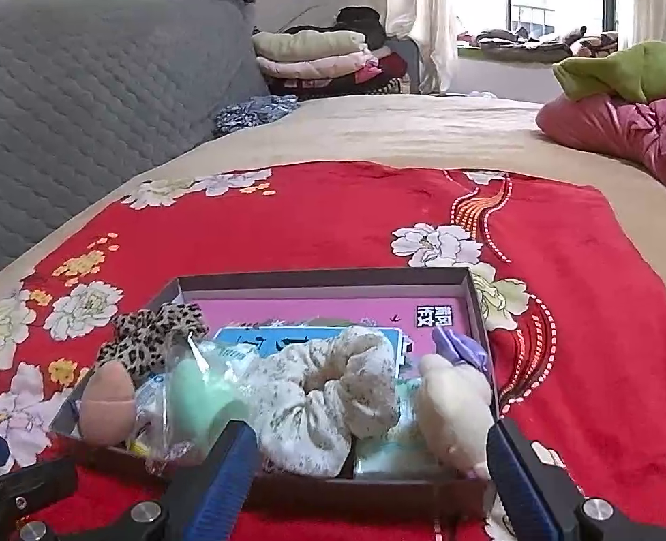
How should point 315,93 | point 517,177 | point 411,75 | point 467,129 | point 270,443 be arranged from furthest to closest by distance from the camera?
point 411,75 → point 315,93 → point 467,129 → point 517,177 → point 270,443

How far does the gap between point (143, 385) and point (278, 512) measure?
0.134 meters

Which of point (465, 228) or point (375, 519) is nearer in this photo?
point (375, 519)

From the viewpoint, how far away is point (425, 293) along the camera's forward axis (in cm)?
38.2

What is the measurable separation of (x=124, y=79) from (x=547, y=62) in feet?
8.408

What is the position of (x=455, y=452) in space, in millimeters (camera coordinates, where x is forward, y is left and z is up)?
(169, -54, -81)

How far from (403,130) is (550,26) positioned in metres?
2.891

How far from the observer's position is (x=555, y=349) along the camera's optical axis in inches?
11.60

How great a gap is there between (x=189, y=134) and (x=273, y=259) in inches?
36.43

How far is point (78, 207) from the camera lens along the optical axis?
791mm

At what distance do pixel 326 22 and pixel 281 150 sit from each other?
6.564 ft

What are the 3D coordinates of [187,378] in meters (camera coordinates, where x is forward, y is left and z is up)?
(0.206, 0.078, -0.055)

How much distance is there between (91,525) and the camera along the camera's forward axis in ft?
0.657

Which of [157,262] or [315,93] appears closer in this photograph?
[157,262]

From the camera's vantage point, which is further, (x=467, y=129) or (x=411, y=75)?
(x=411, y=75)

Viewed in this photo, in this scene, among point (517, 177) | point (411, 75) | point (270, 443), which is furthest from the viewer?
point (411, 75)

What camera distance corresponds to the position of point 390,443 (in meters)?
0.205

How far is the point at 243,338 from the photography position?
0.361 metres

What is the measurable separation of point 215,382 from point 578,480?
21.9cm

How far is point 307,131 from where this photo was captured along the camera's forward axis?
1117 mm

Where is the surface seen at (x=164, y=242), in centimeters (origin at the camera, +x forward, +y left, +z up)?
(55.4, 23.6, 4.4)

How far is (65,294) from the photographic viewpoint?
0.457 m

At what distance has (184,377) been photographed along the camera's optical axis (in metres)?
0.208
